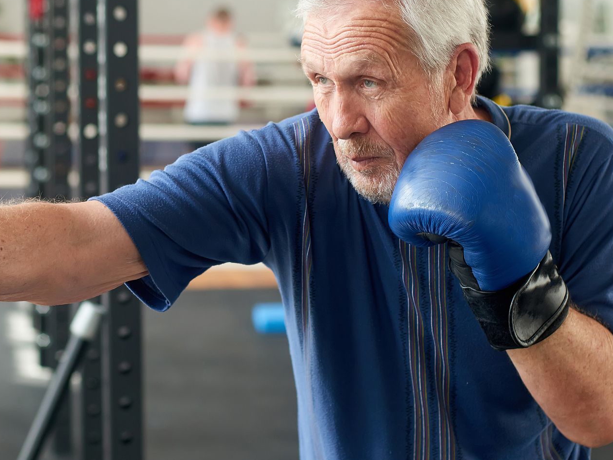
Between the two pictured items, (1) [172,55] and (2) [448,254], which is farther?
(1) [172,55]

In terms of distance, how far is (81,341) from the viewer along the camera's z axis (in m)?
2.24

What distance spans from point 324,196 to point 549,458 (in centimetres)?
47

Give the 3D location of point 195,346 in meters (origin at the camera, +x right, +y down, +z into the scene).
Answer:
(-0.54, 0.56, 5.23)

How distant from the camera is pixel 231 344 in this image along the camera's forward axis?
17.4 ft

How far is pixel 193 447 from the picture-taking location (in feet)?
12.5

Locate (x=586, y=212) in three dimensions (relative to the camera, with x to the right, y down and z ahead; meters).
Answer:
(0.36, -0.02, 1.44)

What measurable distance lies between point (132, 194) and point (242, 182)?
6.1 inches

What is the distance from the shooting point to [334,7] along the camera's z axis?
138 centimetres

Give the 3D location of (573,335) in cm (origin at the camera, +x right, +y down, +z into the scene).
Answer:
(31, 12, 128)

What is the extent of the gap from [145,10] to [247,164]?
532 inches

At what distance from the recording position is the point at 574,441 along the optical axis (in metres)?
1.46

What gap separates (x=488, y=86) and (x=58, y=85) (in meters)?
1.41

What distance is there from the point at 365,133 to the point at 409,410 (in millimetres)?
377

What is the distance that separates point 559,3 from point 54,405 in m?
2.47

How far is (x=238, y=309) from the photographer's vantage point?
19.8 ft

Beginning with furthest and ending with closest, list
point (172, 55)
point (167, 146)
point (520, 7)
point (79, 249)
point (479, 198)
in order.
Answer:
1. point (167, 146)
2. point (172, 55)
3. point (520, 7)
4. point (79, 249)
5. point (479, 198)

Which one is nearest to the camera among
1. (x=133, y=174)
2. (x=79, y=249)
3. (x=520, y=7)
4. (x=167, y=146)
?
(x=79, y=249)

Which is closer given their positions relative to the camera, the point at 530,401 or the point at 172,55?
the point at 530,401

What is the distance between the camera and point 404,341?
1.47 meters

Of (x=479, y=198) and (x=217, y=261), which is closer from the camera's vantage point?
(x=479, y=198)

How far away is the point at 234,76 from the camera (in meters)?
9.59

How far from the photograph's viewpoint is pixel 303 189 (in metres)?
1.51
